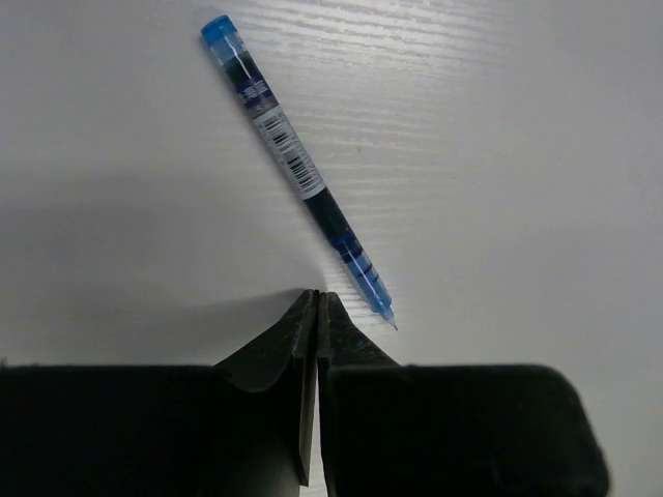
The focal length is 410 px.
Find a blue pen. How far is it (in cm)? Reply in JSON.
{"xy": [222, 38], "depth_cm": 11.6}
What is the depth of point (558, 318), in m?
0.193
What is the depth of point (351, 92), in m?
0.136
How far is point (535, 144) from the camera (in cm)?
16.2
